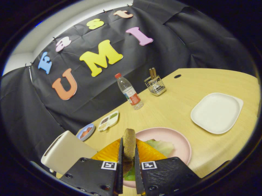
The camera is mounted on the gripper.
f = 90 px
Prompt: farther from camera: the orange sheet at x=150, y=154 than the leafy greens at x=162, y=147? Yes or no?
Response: no

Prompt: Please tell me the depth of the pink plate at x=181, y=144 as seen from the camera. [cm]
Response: 13.8cm

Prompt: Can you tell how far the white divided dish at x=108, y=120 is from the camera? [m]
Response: 0.524m

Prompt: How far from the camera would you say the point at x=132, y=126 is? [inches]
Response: 14.2in

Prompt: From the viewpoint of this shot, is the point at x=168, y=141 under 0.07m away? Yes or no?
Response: no

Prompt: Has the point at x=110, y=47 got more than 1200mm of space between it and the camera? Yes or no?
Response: no

